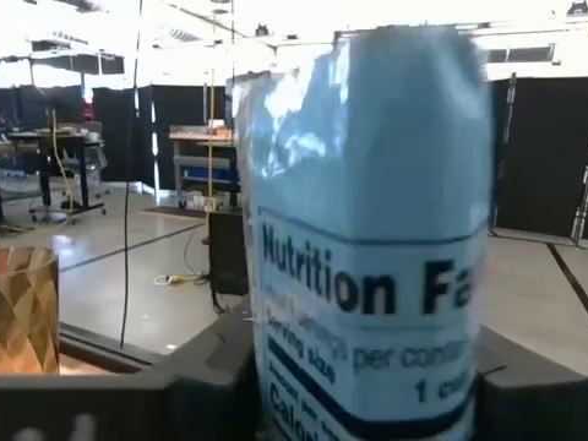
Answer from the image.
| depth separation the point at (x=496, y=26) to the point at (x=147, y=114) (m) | 0.8 |
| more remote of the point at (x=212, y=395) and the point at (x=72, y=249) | point at (x=72, y=249) |
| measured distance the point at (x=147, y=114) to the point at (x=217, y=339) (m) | 5.1 |
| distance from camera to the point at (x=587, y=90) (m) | 3.5 |
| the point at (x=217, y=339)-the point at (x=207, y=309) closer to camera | point at (x=217, y=339) |
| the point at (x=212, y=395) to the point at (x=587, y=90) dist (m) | 4.5 |
